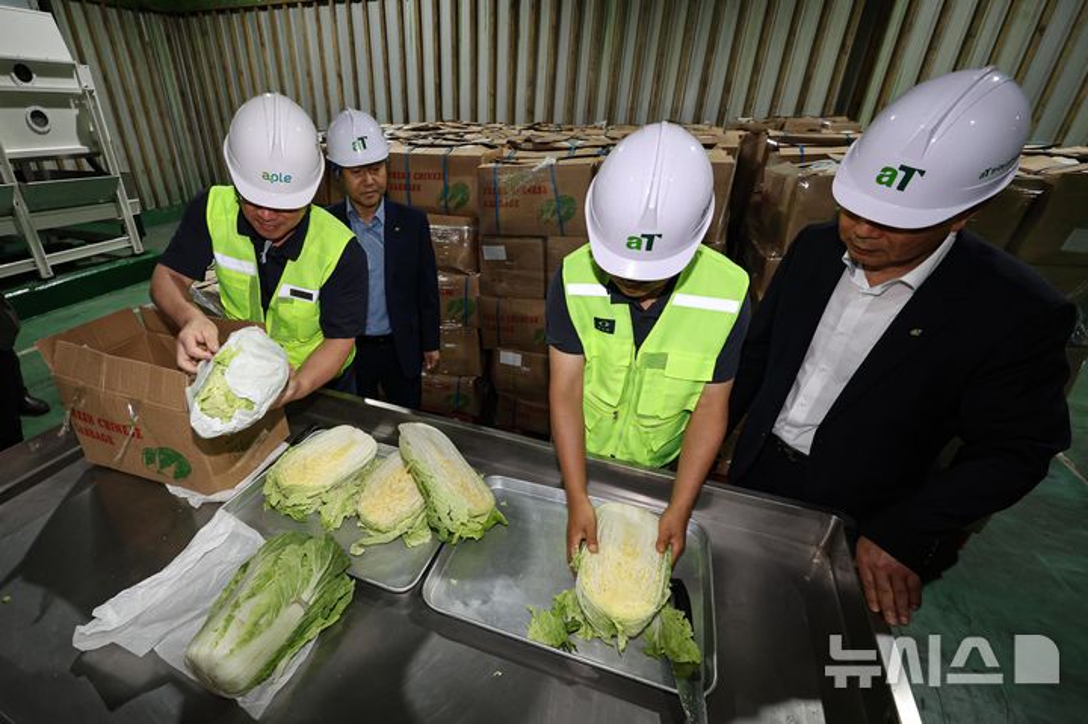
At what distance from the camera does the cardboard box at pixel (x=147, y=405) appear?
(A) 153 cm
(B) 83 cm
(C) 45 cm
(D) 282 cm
B

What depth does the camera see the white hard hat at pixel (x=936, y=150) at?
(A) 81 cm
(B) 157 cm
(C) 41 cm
A

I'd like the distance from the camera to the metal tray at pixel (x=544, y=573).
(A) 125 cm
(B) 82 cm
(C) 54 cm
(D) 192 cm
B

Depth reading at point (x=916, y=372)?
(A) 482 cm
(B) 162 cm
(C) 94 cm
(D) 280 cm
C

